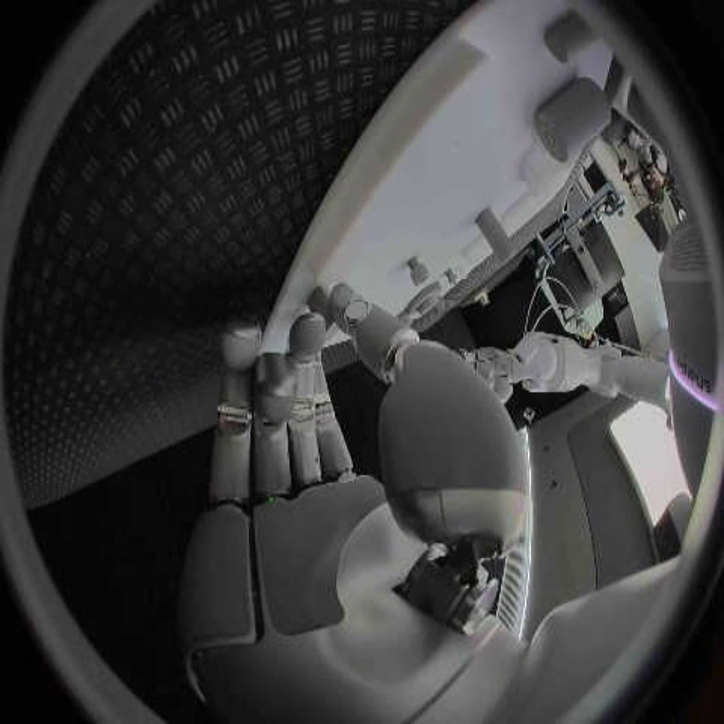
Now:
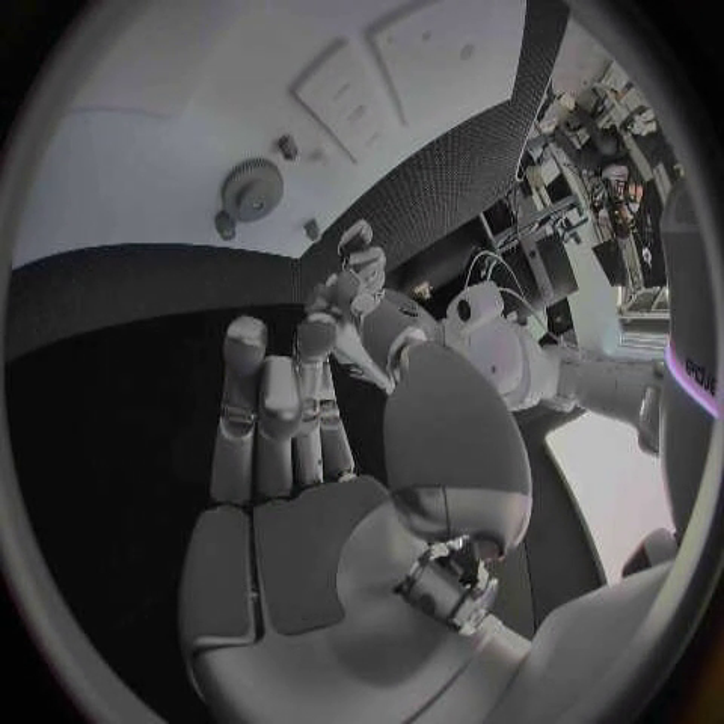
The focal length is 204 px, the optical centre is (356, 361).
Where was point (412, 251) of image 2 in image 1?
[483, 281]
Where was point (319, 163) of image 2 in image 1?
[456, 271]
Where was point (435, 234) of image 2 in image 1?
[500, 265]
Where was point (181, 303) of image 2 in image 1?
[342, 362]
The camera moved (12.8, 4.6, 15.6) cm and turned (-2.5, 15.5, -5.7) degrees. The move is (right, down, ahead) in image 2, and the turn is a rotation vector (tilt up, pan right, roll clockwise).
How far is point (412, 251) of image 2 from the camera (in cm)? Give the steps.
Same point in image 1: (483, 281)
Lens distortion: too large to triangulate
Depth ≈ 58.7 cm
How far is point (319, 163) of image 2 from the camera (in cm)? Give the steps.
Same point in image 1: (456, 271)
Lens distortion: too large to triangulate
Depth ≈ 17.2 cm
